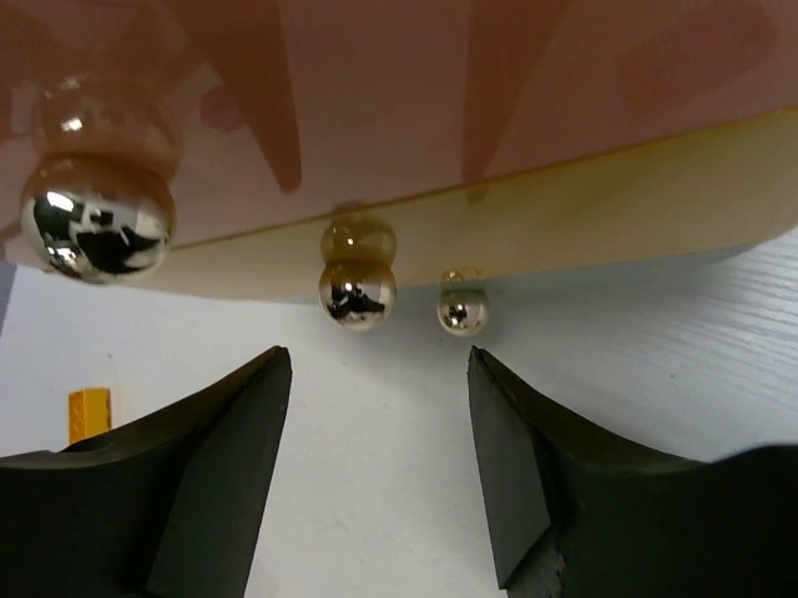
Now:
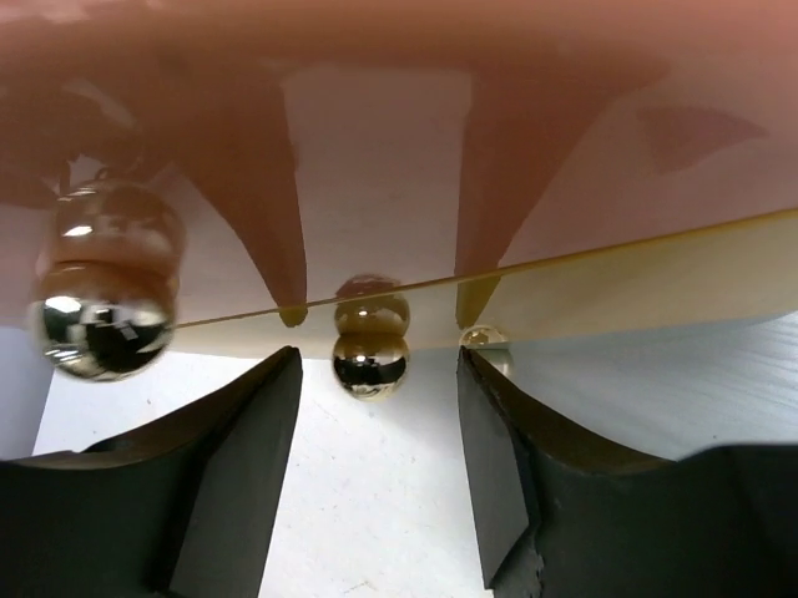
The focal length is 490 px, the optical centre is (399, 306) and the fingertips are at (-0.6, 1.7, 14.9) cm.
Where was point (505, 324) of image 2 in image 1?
[483, 259]
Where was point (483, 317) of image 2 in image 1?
[463, 248]
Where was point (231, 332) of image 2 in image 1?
[216, 261]
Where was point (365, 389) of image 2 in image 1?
[352, 317]
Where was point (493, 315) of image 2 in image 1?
[473, 246]
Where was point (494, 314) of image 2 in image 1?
[475, 244]
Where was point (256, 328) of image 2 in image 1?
[240, 257]
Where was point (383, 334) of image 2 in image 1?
[370, 263]
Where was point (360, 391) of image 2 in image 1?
[347, 319]
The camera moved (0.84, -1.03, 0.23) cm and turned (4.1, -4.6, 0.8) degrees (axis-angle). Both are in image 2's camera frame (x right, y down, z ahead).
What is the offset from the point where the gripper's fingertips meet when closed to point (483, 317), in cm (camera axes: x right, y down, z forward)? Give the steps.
In image 1: (463, 248)
Lens distortion: small
With the camera's turn undone = (463, 248) rotated by (-4.1, 4.6, -0.8) degrees = (502, 282)
Parallax in y = 282 - 317 = -35 px
Pixels from centre = 282 - 306 = -24 px
Depth = (focal length * move down - pixels from centre * move ahead) / parallax = (490 * (-1.03) - (-24) * 0.23) / (-35) = (-504.7 - (-5.52)) / (-35) = -499.18 / (-35) = 14.3 cm
Right of the camera = (x - centre x) * depth / focal length = (483 - 399) * 14.3 / 490 = 2.5 cm
Down from the camera = (y - centre y) * depth / focal length = (317 - 306) * 14.3 / 490 = 0.3 cm
Offset = (right, down, depth) - fingertips = (2.5, 0.3, 14.3) - (-0.6, 1.7, 14.9) = (3.1, -1.4, -0.6) cm
Would closing now pinch that exact spot? maybe
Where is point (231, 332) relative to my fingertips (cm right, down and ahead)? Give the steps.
In image 1: (216, 261)
Lens distortion: small
With the camera's turn undone = (216, 261) rotated by (-4.1, 4.6, -0.8) degrees = (260, 299)
Parallax in y = 299 - 332 = -33 px
Pixels from centre = 299 - 306 = -7 px
Depth = (focal length * move down - pixels from centre * move ahead) / parallax = (490 * (-1.03) - (-7) * 0.23) / (-33) = (-504.7 - (-1.61)) / (-33) = -503.09 / (-33) = 15.2 cm
Right of the camera = (x - centre x) * depth / focal length = (231 - 399) * 15.2 / 490 = -5.2 cm
Down from the camera = (y - centre y) * depth / focal length = (332 - 306) * 15.2 / 490 = 0.8 cm
Offset = (right, down, depth) - fingertips = (-5.2, 0.8, 15.2) - (-0.6, 1.7, 14.9) = (-4.6, -0.9, 0.3) cm
Would closing now pinch that exact spot? maybe
